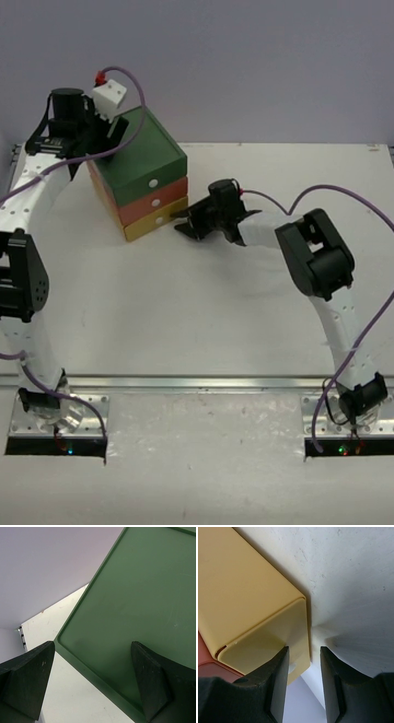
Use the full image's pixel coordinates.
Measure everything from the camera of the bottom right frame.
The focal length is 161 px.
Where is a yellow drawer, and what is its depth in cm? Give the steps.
Location: (234, 588)
Endpoints: (202, 638), (271, 565)
Apparent size = √((271 - 202)² + (638 - 565)²) = 100 px
True size ≈ 7.1 cm
Distance from the camera = focal length × true size / apparent size = 161 × 7.1 / 100 = 11.4 cm
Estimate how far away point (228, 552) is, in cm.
12.9
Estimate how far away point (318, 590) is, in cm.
10.7
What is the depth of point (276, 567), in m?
0.144
